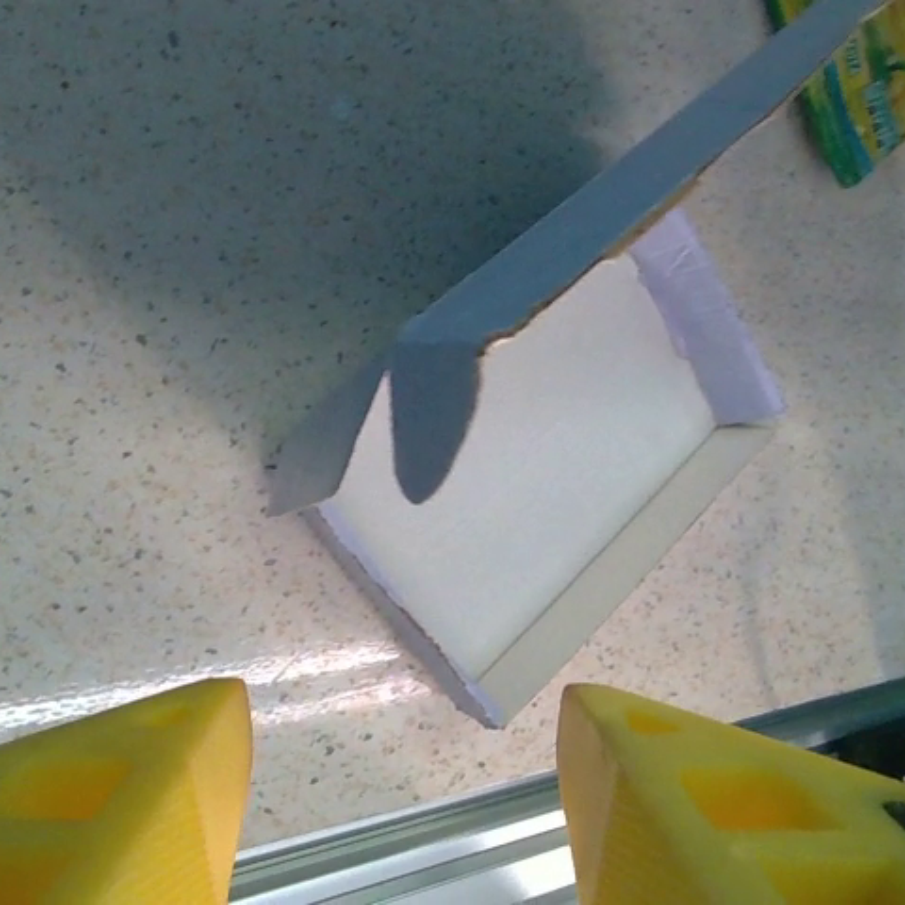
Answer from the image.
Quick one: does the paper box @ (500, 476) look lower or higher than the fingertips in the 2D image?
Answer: Higher
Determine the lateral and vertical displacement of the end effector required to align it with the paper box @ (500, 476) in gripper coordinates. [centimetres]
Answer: Right 4.1 cm, then down 8.1 cm
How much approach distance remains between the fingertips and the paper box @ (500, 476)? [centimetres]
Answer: ~21.1 cm
